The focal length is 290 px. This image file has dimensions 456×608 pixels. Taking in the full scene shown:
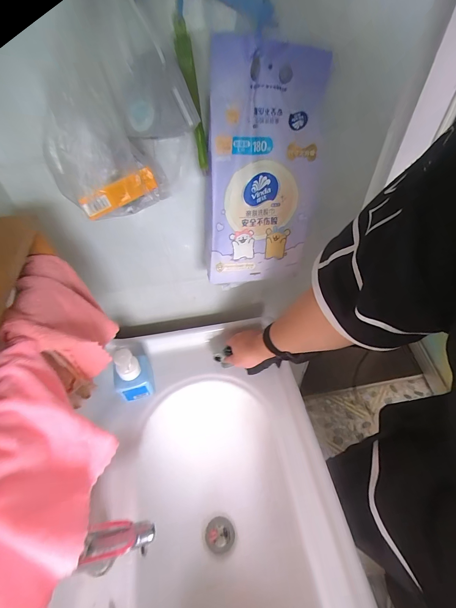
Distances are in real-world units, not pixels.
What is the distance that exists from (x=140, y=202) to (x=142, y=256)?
214mm

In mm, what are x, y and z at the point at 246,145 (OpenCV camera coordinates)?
(29, -247, 456)

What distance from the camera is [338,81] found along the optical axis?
46.3 centimetres

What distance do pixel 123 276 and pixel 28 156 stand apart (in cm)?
28.6

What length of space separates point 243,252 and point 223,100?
236 mm

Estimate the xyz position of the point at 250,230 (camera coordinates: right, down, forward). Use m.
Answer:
(0.041, -0.131, 0.521)

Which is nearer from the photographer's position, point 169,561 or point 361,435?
point 169,561

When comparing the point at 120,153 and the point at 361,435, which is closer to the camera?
the point at 120,153

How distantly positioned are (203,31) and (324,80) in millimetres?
188

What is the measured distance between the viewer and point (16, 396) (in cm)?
28.6

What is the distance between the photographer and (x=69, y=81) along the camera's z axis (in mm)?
315

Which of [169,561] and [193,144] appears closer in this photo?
[193,144]

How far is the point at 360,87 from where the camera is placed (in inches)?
19.65

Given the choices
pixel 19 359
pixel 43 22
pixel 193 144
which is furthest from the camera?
pixel 193 144

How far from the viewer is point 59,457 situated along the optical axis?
306 millimetres

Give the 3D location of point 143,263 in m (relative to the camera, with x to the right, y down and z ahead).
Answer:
(-0.191, -0.091, 0.660)

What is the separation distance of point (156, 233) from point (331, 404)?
1167mm

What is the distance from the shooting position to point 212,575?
1.794ft

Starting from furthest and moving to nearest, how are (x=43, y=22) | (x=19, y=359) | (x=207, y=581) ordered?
1. (x=207, y=581)
2. (x=43, y=22)
3. (x=19, y=359)

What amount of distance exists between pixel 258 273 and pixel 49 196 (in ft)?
1.31

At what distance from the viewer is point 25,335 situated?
1.069ft

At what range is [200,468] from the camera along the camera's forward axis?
25.64 inches

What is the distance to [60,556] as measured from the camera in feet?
0.78
